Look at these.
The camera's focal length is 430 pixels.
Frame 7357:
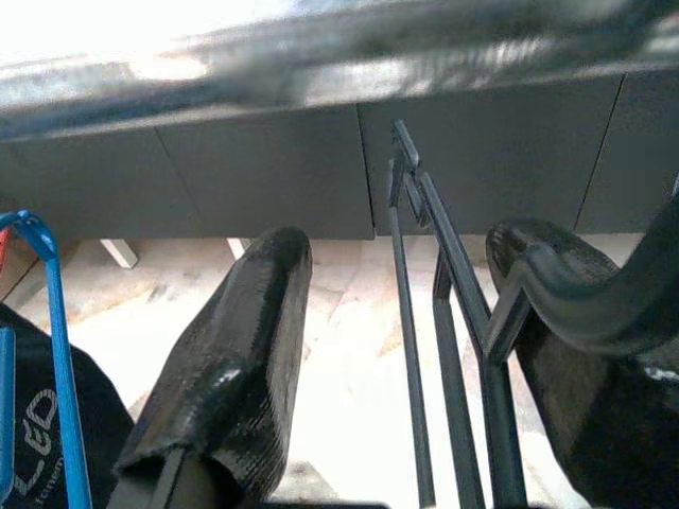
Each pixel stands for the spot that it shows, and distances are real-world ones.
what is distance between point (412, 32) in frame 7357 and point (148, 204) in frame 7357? Roughly 84.0 centimeters.
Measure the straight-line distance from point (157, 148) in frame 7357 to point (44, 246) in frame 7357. Roughly 59.1 centimeters.
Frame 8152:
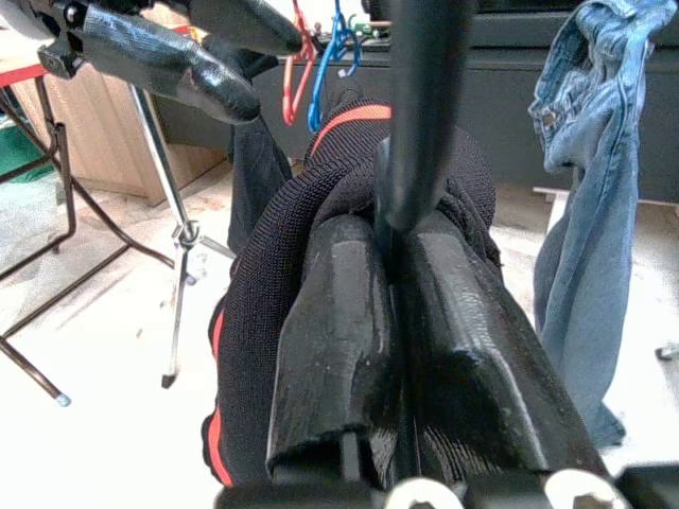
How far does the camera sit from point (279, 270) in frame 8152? Roughly 9.5 centimeters.
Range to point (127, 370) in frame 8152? Roughly 102.7 centimeters.
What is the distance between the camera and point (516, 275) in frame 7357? Roughly 7.0 centimeters.
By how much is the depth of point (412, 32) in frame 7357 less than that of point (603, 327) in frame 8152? 42.0 centimeters.
